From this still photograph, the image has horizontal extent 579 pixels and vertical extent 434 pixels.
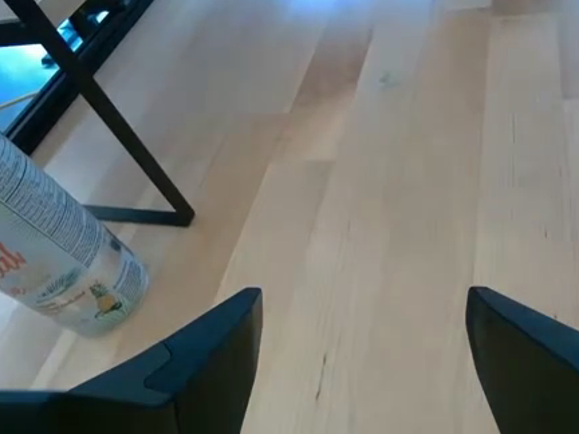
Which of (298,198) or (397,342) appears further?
(298,198)

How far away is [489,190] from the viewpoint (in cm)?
24.0

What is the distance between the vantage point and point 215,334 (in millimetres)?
77

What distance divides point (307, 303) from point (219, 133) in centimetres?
16.9

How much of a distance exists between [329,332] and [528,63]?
9.13 inches

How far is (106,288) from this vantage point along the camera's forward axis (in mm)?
240

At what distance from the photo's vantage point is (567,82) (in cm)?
27.1

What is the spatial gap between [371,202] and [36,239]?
0.570 feet

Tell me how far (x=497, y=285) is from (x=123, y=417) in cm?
19.9

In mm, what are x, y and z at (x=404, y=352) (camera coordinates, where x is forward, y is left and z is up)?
(200, -54, -64)

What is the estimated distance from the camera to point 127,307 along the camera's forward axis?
0.834ft

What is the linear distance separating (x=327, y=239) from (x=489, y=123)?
0.421 feet

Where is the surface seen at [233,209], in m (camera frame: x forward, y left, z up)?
(0.288, 0.036, 0.005)

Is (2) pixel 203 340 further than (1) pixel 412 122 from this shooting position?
No

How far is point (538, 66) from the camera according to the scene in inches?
11.29

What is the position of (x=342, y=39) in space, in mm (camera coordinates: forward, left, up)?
(372, -46, 151)

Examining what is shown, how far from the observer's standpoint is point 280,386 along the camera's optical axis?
0.208 m

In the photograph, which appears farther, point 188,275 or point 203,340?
point 188,275

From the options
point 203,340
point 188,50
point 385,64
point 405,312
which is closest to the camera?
point 203,340

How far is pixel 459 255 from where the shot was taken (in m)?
0.221

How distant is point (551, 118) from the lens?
257 mm

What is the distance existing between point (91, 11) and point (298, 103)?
317mm

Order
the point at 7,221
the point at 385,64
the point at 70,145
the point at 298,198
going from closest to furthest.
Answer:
the point at 7,221, the point at 298,198, the point at 385,64, the point at 70,145
